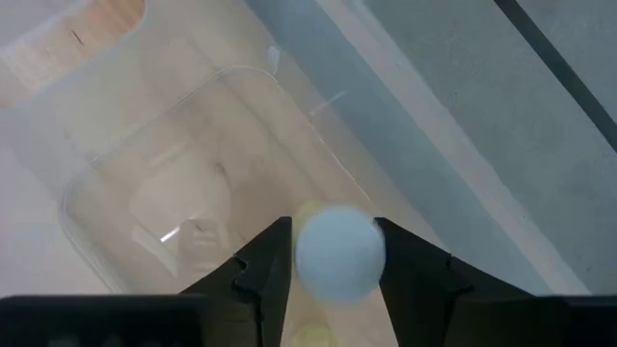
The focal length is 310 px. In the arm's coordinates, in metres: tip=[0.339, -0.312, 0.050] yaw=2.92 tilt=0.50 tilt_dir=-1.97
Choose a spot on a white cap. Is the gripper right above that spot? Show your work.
White cap: at (336, 253)
Where the gripper would land: (336, 227)
Gap right in the picture: about -0.004 m
Gap up in the picture: about -0.007 m
Picture right, in the arm's axes = (cos(yaw), sin(yaw)) = (cos(2.92), sin(2.92)) = (-0.976, 0.220)
Picture up, in the arm's axes = (-sin(yaw), cos(yaw)) = (-0.220, -0.976)
Move = gap right * picture right + gap up * picture up = -0.004 * (-0.976, 0.220) + (-0.007) * (-0.220, -0.976) = (0.005, 0.006) m
New position = tip + move = (0.339, -0.312) + (0.005, 0.006) = (0.344, -0.306) m
Length of the move = sqrt(0.005^2 + 0.006^2) = 0.008 m
Lined up (within 0.02 m)? 0.008 < 0.02, so yes
